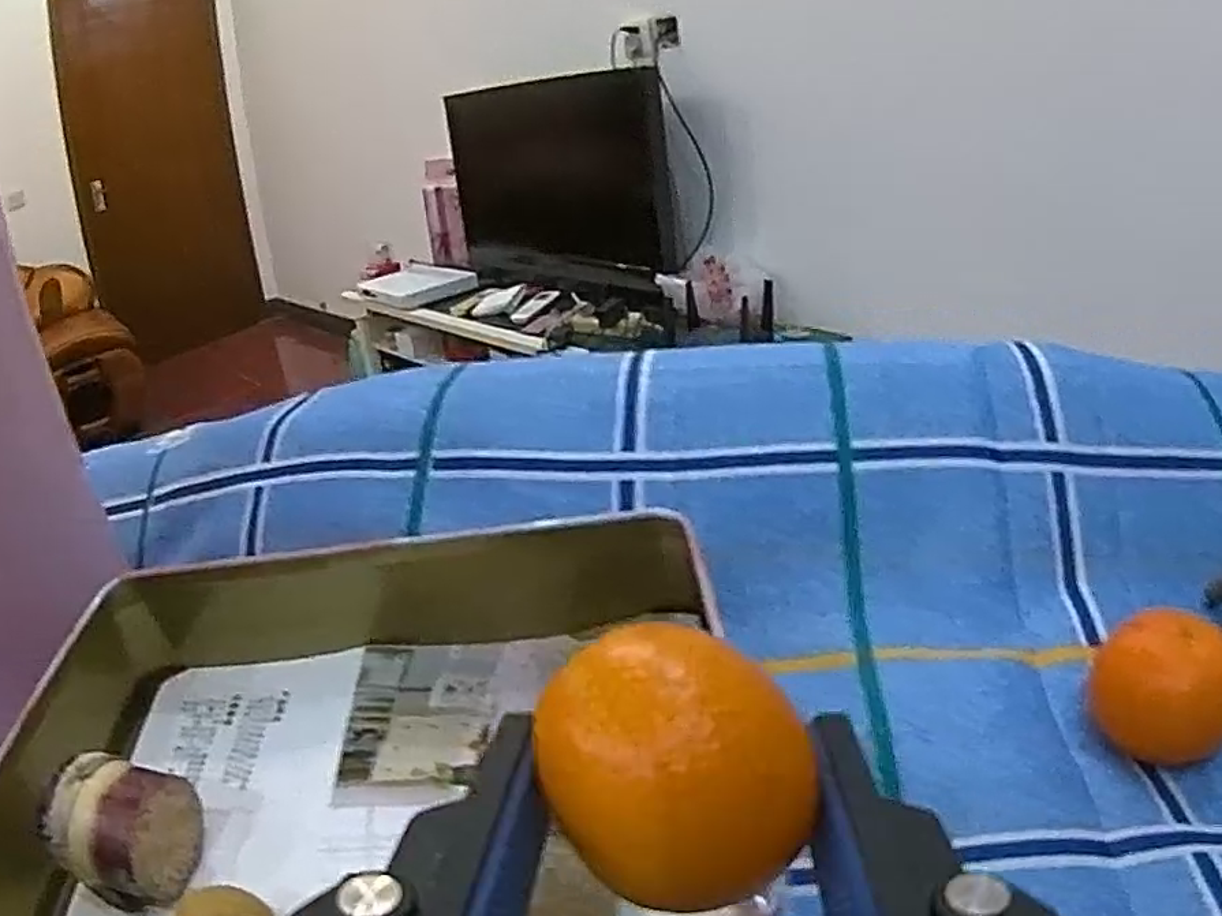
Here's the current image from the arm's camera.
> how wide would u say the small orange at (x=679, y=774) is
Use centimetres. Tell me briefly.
The true width of the small orange at (x=679, y=774) is 3.8 centimetres.
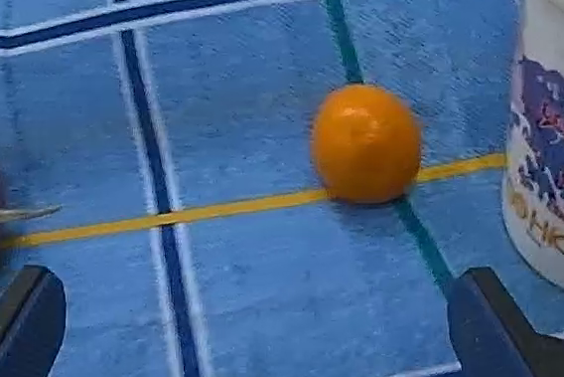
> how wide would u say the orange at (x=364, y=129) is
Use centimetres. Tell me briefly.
The true width of the orange at (x=364, y=129) is 3.6 centimetres.
